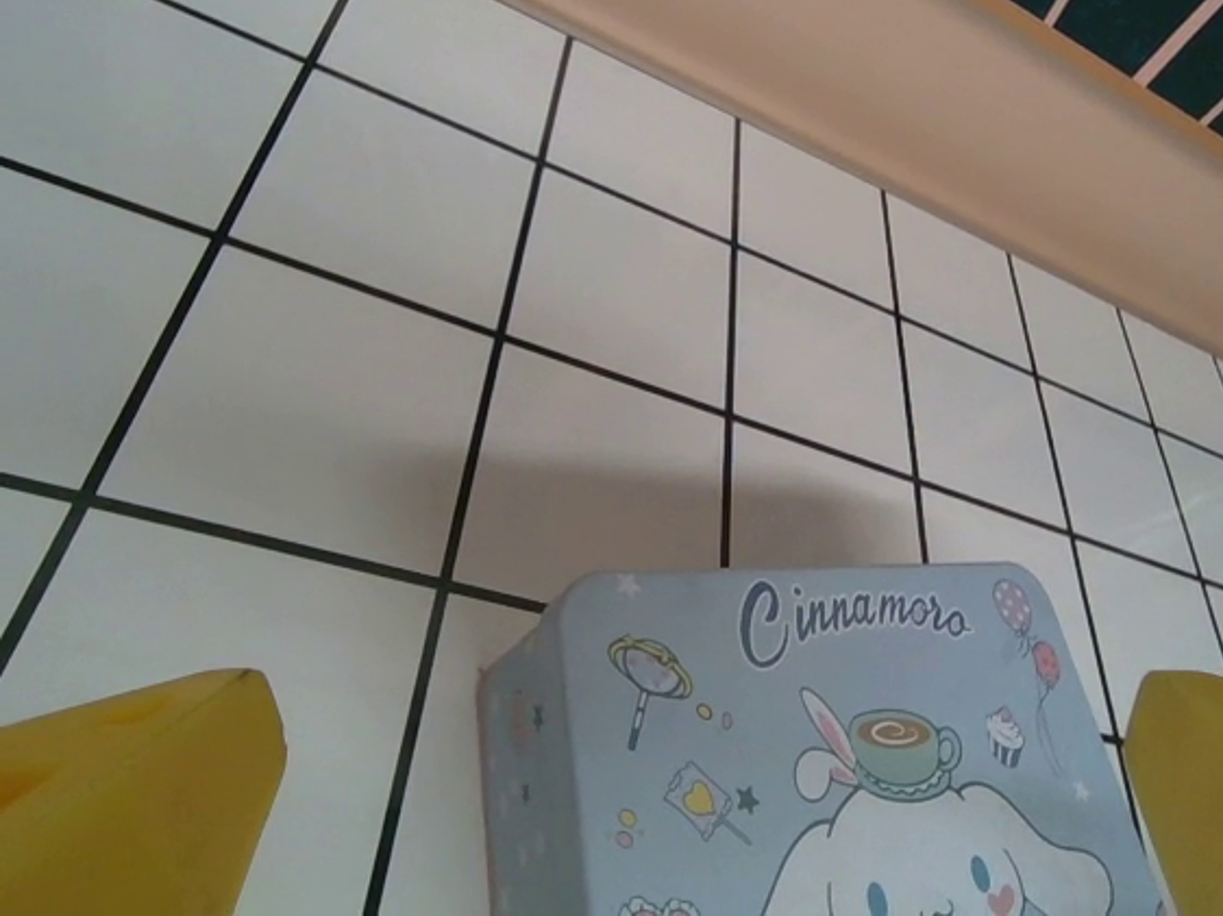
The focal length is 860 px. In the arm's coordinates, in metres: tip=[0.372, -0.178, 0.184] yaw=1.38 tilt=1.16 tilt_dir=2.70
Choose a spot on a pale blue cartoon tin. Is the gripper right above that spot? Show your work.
Pale blue cartoon tin: at (838, 740)
Spot straight below the gripper: (358, 882)
Gap right in the picture ≈ 0.095 m
Gap up in the picture ≈ 0.031 m
Picture right, in the arm's axes = (cos(yaw), sin(yaw)) = (cos(1.38), sin(1.38)) = (0.190, 0.982)
Picture up, in the arm's axes = (-sin(yaw), cos(yaw)) = (-0.982, 0.190)
Move = gap right × picture right + gap up × picture up = 0.095 × (0.190, 0.982) + 0.031 × (-0.982, 0.190) = (-0.012, 0.099) m
New position = tip + move = (0.372, -0.178) + (-0.012, 0.099) = (0.360, -0.079) m
Length of the move = √((-0.012)² + 0.099²) = 0.100 m
Lined up (within 0.02 m)? 0.100 ≥ 0.02, so no
